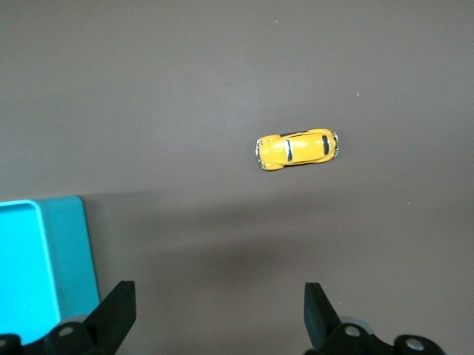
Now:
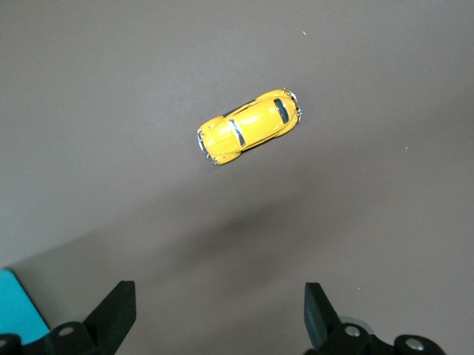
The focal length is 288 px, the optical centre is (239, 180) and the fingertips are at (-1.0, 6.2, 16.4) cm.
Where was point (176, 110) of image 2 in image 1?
[246, 120]
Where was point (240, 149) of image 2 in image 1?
[286, 163]
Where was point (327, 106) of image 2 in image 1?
[359, 152]
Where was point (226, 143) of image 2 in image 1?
[277, 155]
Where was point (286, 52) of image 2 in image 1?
[340, 104]
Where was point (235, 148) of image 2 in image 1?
[283, 161]
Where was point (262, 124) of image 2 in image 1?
[308, 150]
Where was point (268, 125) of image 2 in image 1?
[312, 152]
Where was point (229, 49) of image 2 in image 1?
[299, 88]
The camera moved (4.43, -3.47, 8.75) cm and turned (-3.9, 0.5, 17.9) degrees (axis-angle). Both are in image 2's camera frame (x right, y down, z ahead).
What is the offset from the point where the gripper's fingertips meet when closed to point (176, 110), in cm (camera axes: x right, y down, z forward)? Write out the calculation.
Match in image 1: (246, 120)
Lens distortion: small
Corrected for the turn = (246, 120) rotated by (3.9, -0.5, -17.9) degrees = (221, 101)
Shift in x = 221 - 176 = 45 px
Pixels from centre = 221 - 239 = -18 px
Depth = (focal length × move right - pixels from centre × move ahead) / shift = (288 × 4.43 - (-18) × 8.75) / 45 = (1275.84 - (-157.5)) / 45 = 1433.34 / 45 = 31.9 cm
Right of the camera = (x - centre x) × depth / focal length = (176 - 239) × 31.9 / 288 = -7.0 cm
Down from the camera = (y - centre y) × depth / focal length = (110 - 180) × 31.9 / 288 = -7.8 cm
Offset = (right, down, depth) - fingertips = (-7.0, -7.8, 31.9) - (-1.0, 6.2, 16.4) = (-6.0, -14.0, 15.5) cm
Between the fingers? no
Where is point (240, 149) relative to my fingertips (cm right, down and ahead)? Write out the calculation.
Match in image 1: (286, 163)
Lens distortion: small
Corrected for the turn = (286, 163) rotated by (3.9, -0.5, -17.9) degrees = (273, 130)
Shift in x = 273 - 240 = 33 px
Pixels from centre = 273 - 239 = 34 px
Depth = (focal length × move right - pixels from centre × move ahead) / shift = (288 × 4.43 - 34 × 8.75) / 33 = (1275.84 - 297.5) / 33 = 978.34 / 33 = 29.6 cm
Right of the camera = (x - centre x) × depth / focal length = (240 - 239) × 29.6 / 288 = 0.1 cm
Down from the camera = (y - centre y) × depth / focal length = (149 - 180) × 29.6 / 288 = -3.2 cm
Offset = (right, down, depth) - fingertips = (0.1, -3.2, 29.6) - (-1.0, 6.2, 16.4) = (1.1, -9.4, 13.2) cm
Between the fingers? no
